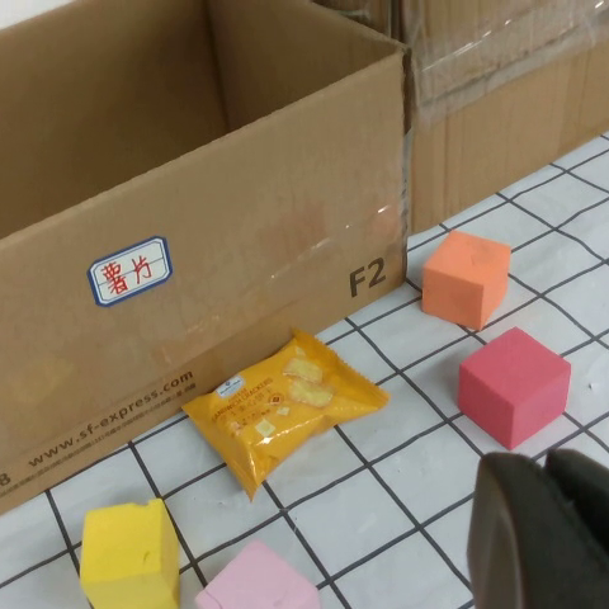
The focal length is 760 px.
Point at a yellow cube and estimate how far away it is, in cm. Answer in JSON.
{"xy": [130, 552], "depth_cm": 31.9}
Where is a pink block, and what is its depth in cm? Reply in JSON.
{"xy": [513, 381], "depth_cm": 34.9}
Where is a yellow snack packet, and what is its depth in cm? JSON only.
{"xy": [296, 393], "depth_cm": 37.7}
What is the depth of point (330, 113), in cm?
34.4
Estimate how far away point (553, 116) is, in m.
0.479
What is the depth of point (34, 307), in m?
0.317
